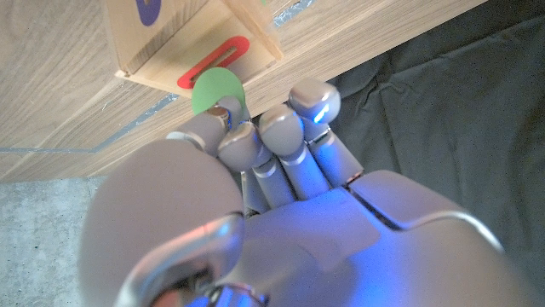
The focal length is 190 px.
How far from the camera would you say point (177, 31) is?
4.24 inches

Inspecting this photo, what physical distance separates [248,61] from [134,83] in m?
0.200

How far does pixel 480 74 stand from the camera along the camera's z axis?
1.284 ft

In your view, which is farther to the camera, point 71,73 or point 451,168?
point 451,168

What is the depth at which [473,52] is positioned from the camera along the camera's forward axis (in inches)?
15.47

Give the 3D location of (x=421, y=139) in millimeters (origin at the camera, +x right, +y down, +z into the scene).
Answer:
(346, -40, 429)

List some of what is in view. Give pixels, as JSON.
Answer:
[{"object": "green coin", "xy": [216, 89]}]

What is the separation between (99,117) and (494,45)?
29.41 inches

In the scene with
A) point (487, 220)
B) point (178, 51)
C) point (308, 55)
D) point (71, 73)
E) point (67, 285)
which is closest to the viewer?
point (178, 51)

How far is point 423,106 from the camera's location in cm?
42.5

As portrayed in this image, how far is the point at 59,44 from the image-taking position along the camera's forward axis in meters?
0.181

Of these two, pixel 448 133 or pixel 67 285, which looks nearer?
pixel 448 133

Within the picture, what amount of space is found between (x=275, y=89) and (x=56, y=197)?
25.28 inches

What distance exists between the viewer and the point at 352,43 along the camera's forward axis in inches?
13.63

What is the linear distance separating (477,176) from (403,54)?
0.944 feet

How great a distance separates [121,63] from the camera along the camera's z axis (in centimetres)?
11.8

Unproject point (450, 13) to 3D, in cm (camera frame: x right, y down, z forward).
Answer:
(34.8, -25.5, 36.3)

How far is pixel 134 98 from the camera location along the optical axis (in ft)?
0.945
